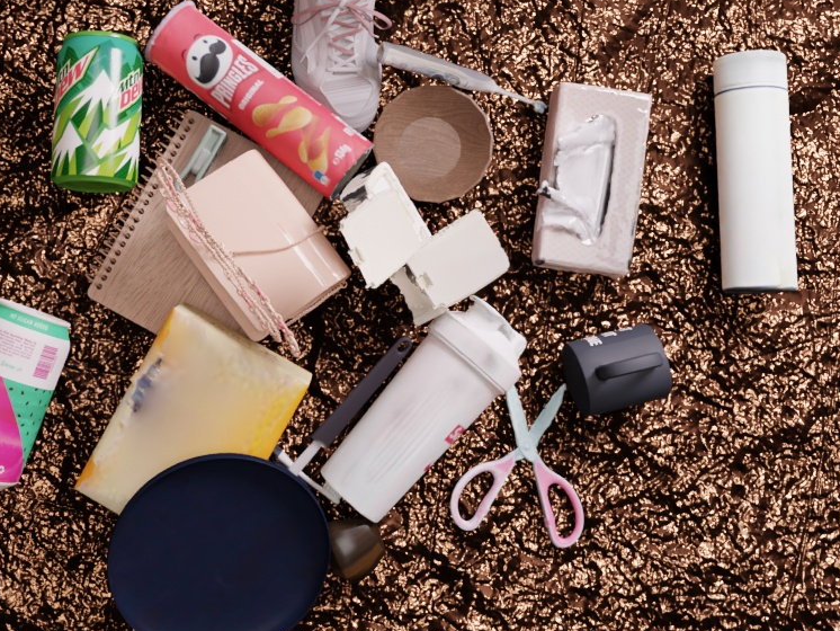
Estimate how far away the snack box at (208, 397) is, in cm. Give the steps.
Opposite edges: (220, 326), (117, 514)
Real span across the view ~ 19.8 cm
Span in the image = sqrt((220 - 117)**2 + (514 - 326)**2) = 214 px
Focal length ~ 1030 px
Distance = focal length * real span / span in the image = 1030 * 19.8 / 214 = 95.3 cm
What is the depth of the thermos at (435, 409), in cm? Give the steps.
Opposite edges: (505, 321), (335, 492)
Real span across the view ~ 22.6 cm
Span in the image = sqrt((505 - 335)**2 + (492 - 321)**2) = 241 px
Distance = focal length * real span / span in the image = 1030 * 22.6 / 241 = 96.6 cm
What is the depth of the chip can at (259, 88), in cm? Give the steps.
Opposite edges: (159, 22), (354, 174)
Real span across the view ~ 23.9 cm
Span in the image = sqrt((354 - 159)**2 + (174 - 22)**2) = 247 px
Distance = focal length * real span / span in the image = 1030 * 23.9 / 247 = 99.7 cm
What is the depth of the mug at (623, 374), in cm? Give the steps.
Opposite edges: (565, 383), (666, 357)
Real span across the view ~ 9.7 cm
Span in the image = sqrt((666 - 565)**2 + (383 - 357)**2) = 104 px
Distance = focal length * real span / span in the image = 1030 * 9.7 / 104 = 96.1 cm
